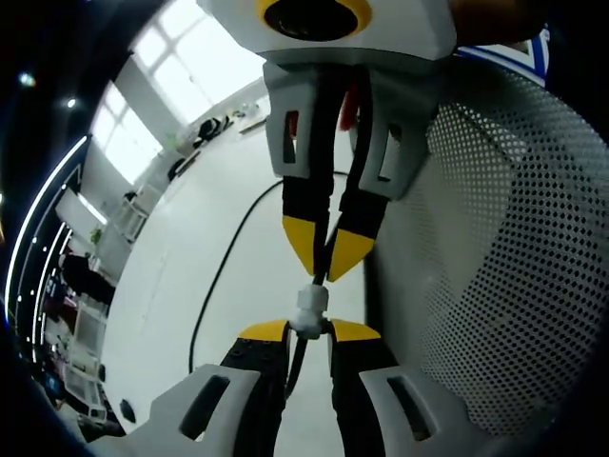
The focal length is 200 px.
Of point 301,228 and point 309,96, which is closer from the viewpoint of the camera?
point 309,96

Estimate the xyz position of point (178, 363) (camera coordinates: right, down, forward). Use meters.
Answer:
(-0.256, 0.264, 0.269)

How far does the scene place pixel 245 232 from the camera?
400 mm

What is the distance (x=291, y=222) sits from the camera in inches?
4.24

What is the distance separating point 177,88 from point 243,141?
2153 millimetres

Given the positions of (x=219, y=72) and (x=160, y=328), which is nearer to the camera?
(x=160, y=328)

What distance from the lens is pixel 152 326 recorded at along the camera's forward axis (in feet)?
1.193

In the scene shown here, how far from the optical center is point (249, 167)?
23.32 inches

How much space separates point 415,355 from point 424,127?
0.215 metres

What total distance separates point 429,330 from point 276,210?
0.335 meters

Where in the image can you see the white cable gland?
(309, 308)

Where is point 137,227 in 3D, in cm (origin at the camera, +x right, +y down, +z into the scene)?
(-265.4, -3.3, 230.2)

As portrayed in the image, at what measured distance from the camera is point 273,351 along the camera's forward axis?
2.91 inches

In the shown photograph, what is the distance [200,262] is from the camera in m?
0.414

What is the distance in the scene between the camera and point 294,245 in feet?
0.374

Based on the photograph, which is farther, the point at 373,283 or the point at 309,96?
the point at 373,283

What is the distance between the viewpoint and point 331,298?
9.67 inches

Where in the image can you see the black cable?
[225,262]

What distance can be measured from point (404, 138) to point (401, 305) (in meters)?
0.197
